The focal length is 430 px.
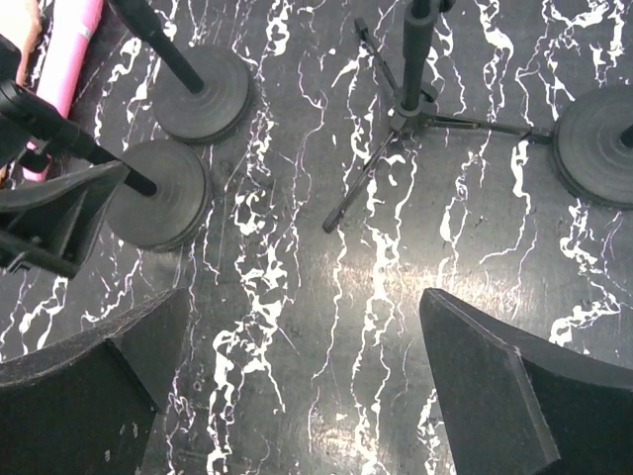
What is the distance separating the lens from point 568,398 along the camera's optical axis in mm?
66

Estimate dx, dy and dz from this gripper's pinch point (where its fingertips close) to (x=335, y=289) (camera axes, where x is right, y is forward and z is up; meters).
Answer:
(0.022, 0.239, -0.026)

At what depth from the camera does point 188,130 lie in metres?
0.427

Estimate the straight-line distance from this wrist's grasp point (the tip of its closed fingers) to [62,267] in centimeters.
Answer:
19.5

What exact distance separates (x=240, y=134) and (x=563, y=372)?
1.316 feet

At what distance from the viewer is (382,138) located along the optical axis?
1.342 ft

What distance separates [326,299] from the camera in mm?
387

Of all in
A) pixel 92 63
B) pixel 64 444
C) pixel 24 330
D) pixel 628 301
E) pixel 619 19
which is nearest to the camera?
pixel 64 444

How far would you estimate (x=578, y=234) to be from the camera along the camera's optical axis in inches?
14.32

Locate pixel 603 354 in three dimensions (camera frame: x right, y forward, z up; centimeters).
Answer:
(22.9, 34.2, -9.4)

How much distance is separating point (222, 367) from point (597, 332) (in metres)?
0.320

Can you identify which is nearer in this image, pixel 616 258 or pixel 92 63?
pixel 616 258

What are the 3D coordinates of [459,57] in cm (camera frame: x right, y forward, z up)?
(13.6, 41.2, 17.1)

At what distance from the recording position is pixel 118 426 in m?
0.095

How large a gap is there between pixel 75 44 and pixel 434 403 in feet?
1.676

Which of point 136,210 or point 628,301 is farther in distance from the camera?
point 136,210

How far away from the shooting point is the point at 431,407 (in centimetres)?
35.6

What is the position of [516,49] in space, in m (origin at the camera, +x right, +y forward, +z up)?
(0.188, 0.404, 0.176)

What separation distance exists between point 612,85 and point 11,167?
0.609m

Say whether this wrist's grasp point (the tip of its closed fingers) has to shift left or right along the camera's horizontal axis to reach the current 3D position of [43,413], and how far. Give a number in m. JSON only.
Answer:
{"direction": "left", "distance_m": 0.040}

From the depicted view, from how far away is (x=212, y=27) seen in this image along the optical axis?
1.527 feet

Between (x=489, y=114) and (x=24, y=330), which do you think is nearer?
(x=489, y=114)

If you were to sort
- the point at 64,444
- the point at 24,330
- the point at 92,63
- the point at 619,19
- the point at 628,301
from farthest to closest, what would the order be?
the point at 92,63, the point at 24,330, the point at 619,19, the point at 628,301, the point at 64,444

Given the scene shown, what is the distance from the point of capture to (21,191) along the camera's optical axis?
0.240 meters

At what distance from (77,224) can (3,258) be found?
47 millimetres

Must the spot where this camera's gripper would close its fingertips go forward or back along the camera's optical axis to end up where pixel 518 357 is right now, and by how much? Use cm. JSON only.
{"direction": "back", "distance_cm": 6.5}

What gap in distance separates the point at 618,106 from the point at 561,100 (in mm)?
45
